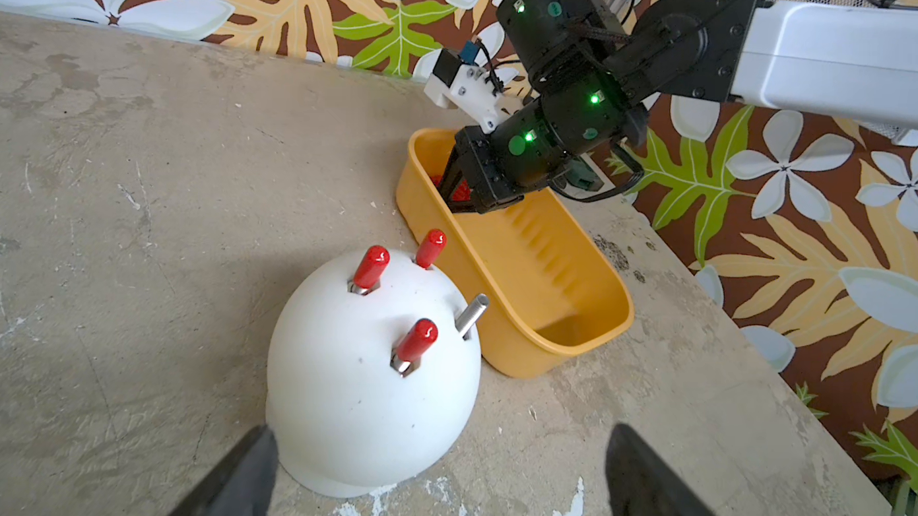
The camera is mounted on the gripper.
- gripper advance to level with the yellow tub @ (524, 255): 0.35 m
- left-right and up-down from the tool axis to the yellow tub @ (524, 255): 0.09 m to the right, 0.18 m down
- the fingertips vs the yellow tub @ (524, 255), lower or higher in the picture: lower
